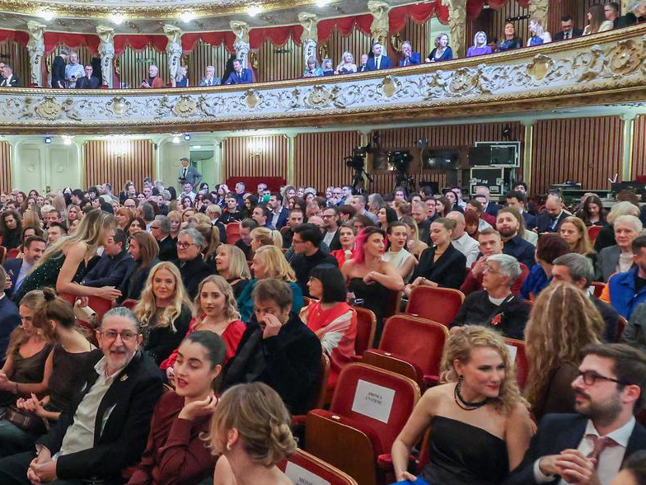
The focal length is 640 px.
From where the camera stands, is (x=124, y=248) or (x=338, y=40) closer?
(x=124, y=248)

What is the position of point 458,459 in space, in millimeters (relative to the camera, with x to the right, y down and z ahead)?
(472, 783, 2448)

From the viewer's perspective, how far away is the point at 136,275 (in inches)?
201

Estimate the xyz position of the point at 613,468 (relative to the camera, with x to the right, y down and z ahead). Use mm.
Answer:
(852, 677, 2106)

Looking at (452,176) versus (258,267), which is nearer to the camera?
(258,267)

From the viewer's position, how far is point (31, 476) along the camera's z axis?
2.58m

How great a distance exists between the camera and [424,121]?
54.1 feet

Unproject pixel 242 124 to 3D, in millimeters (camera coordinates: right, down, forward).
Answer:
(-2307, -3330, 17778)

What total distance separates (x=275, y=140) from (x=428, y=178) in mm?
4737

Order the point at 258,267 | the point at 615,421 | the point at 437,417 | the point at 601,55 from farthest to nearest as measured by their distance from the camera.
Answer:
1. the point at 601,55
2. the point at 258,267
3. the point at 437,417
4. the point at 615,421

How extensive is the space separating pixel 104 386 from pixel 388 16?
15.9 meters

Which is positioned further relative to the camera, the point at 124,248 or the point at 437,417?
the point at 124,248

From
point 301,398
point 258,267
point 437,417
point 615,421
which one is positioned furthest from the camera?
point 258,267

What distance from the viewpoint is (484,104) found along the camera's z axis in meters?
14.2

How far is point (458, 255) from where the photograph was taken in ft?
17.7

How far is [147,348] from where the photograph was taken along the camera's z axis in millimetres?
3696

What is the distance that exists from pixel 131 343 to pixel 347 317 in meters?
1.53

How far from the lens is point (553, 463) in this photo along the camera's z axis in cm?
196

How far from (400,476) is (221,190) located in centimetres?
1180

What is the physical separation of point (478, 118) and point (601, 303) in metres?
12.8

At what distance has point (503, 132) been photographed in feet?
52.7

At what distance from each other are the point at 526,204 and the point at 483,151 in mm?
3876

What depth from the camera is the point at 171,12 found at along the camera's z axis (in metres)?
17.8
